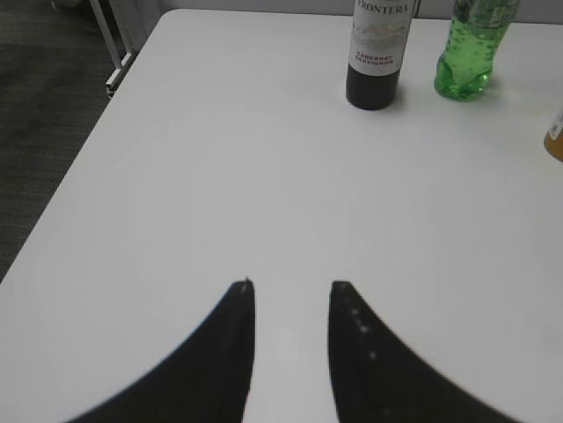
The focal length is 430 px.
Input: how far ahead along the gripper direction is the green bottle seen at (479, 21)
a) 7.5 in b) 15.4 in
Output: b
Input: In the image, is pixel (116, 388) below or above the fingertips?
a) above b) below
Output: b
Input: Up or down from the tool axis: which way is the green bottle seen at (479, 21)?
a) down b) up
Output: b
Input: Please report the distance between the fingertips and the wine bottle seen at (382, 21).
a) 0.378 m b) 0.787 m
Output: a
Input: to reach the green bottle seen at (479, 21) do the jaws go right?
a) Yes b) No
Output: a
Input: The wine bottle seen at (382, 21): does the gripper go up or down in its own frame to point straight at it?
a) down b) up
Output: b
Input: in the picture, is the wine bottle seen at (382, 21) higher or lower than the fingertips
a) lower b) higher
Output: b
